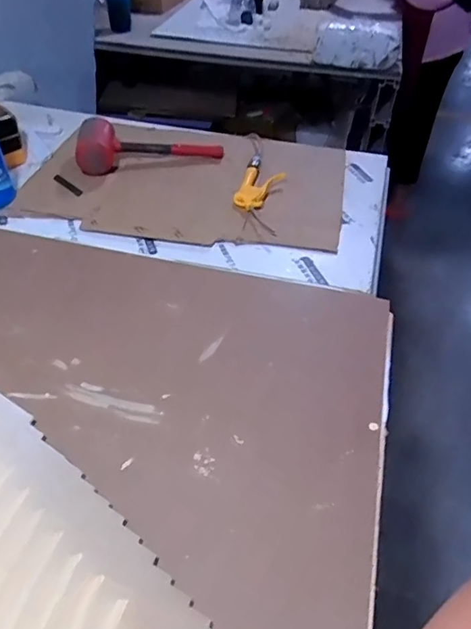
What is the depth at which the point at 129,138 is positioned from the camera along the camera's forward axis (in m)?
1.139

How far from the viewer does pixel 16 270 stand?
30.69 inches

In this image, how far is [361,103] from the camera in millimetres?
1908

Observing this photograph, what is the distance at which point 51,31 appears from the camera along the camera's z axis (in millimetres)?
1655

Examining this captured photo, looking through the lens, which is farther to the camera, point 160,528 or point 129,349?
point 129,349

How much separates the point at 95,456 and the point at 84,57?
5.318 feet

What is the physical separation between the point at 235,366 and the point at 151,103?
174.4 centimetres

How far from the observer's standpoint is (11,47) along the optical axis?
1689 millimetres

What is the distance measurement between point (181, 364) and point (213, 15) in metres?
1.781

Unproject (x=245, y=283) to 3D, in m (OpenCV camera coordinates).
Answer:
(0.016, -0.049, 0.770)

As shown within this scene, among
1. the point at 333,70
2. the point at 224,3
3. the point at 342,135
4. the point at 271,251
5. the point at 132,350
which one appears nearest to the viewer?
the point at 132,350

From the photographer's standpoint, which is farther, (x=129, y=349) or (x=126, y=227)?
(x=126, y=227)

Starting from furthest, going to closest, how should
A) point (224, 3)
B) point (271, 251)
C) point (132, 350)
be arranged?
point (224, 3)
point (271, 251)
point (132, 350)

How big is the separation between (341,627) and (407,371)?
5.146 ft

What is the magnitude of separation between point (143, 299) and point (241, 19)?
1549 millimetres

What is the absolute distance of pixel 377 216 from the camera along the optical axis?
96.6 cm

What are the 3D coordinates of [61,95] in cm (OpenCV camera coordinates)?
(-64.2, -81.1, 182.0)

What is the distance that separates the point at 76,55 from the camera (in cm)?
171.3

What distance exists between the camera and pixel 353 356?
0.677 m

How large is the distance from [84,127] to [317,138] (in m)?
1.508

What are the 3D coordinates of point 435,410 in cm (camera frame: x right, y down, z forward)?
(76.2, 36.4, 187.3)

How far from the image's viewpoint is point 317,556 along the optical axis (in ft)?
1.722
